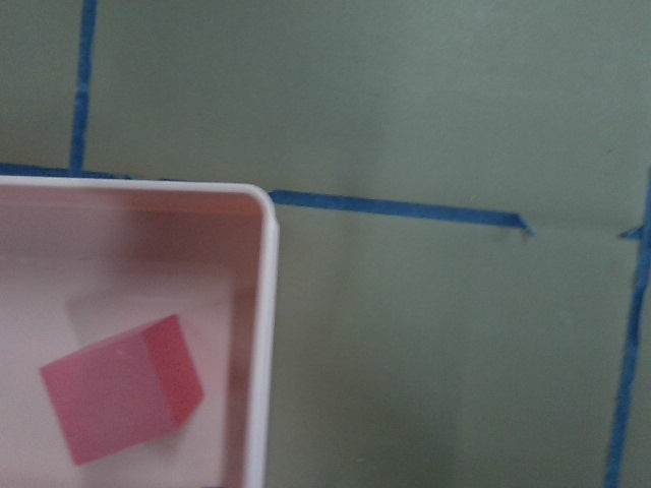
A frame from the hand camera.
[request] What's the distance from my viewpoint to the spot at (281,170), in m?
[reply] 0.326 metres
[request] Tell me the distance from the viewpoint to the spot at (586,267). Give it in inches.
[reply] 12.7 inches
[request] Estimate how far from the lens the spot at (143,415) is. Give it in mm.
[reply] 269 millimetres
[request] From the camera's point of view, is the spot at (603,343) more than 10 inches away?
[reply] yes
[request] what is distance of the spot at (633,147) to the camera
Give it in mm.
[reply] 321 millimetres
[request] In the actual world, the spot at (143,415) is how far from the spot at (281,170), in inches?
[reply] 6.9 inches
